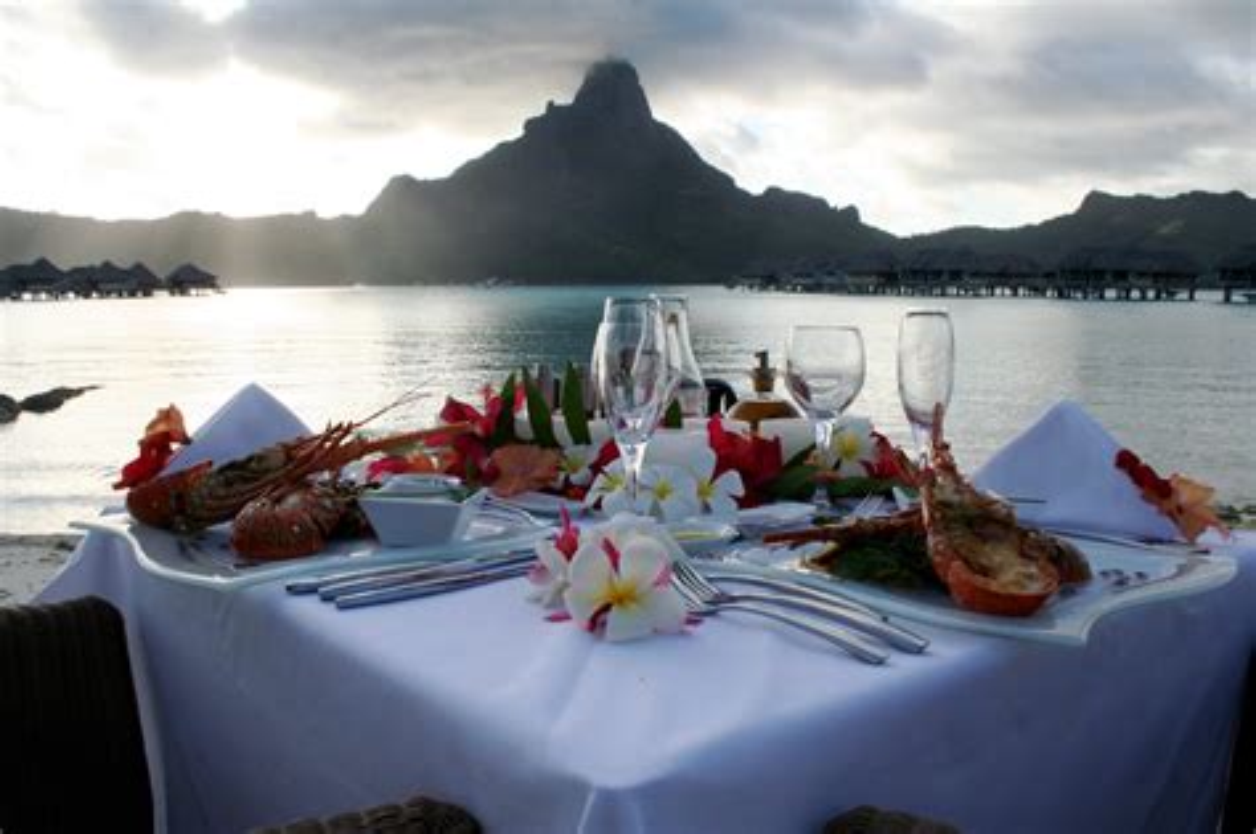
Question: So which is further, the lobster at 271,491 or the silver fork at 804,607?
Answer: The lobster.

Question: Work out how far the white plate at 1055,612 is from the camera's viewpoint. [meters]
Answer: About 1.143m.

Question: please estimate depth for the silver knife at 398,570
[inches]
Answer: About 50.6in.

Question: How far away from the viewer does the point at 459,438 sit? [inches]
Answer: About 65.6in.

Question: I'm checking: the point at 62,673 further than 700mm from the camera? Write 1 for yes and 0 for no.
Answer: 1

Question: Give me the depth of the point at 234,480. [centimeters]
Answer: About 145.7cm.

